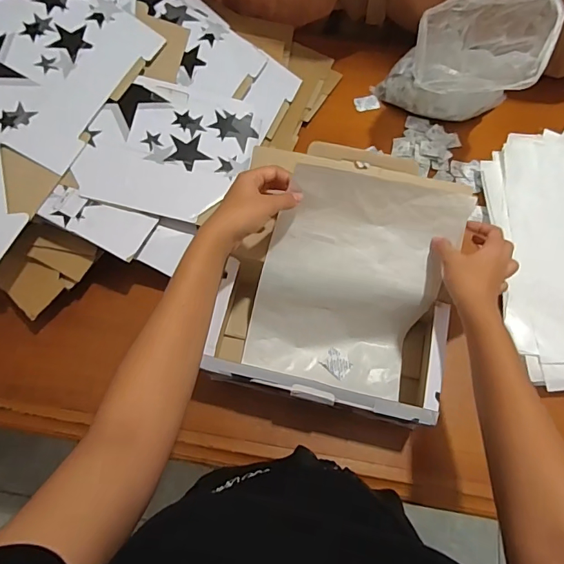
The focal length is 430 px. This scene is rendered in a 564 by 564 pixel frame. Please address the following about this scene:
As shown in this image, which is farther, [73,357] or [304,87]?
[304,87]

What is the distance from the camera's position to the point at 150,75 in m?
0.641

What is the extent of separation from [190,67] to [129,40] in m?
0.093

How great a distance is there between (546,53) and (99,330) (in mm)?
674

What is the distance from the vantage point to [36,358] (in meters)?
0.607

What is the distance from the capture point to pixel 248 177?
1.555 ft

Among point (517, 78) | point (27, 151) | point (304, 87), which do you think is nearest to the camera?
point (517, 78)

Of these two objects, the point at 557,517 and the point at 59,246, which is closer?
the point at 557,517

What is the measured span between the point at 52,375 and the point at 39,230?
0.207 metres

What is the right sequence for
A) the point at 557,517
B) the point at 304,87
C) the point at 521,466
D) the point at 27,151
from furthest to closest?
the point at 304,87 > the point at 27,151 > the point at 521,466 > the point at 557,517

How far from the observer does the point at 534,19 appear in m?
0.516

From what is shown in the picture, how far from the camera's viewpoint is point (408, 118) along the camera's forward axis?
756 millimetres

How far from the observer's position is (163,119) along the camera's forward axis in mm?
617

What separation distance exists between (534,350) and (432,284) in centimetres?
18.0

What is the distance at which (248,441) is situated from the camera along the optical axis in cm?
57.5

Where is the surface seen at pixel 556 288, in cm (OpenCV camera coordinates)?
(39.2, 0.9, 61.5)

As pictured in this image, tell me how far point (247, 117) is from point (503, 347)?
1.524 feet

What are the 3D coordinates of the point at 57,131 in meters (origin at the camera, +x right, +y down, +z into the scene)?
(-0.304, -0.203, 0.582)

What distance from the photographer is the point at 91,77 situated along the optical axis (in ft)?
1.999

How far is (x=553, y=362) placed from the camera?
0.567 metres

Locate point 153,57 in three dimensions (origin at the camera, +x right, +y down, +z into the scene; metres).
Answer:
(-0.193, -0.337, 0.647)

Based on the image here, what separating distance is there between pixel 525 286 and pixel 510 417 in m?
0.312
